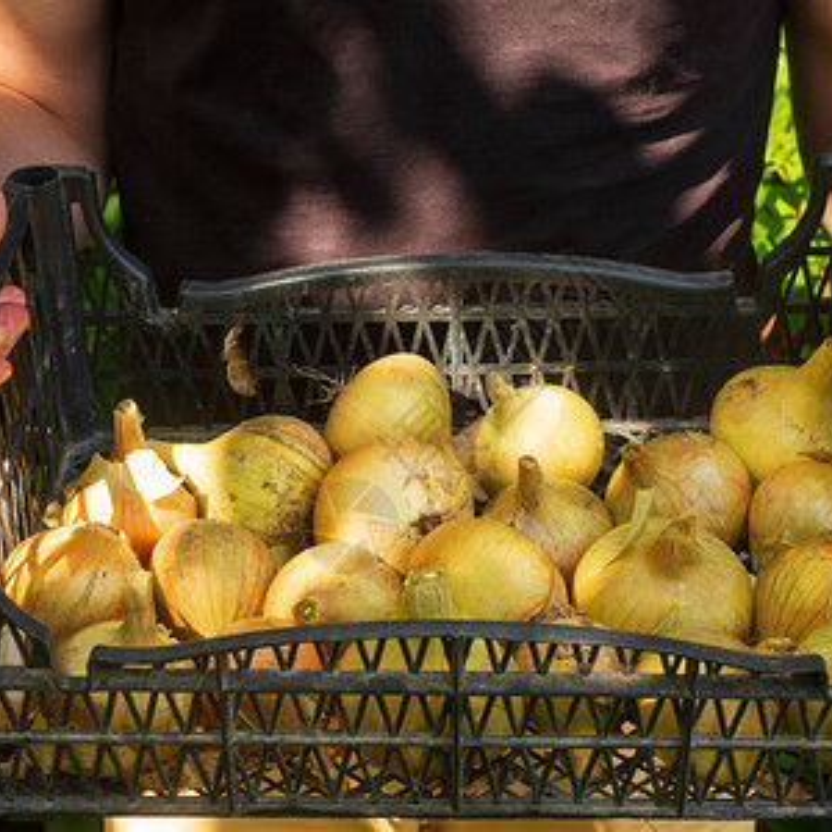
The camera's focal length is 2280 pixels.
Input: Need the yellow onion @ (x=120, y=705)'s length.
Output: 0.075 m
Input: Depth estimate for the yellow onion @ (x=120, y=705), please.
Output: 0.838 m
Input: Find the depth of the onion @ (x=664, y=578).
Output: 0.900 m
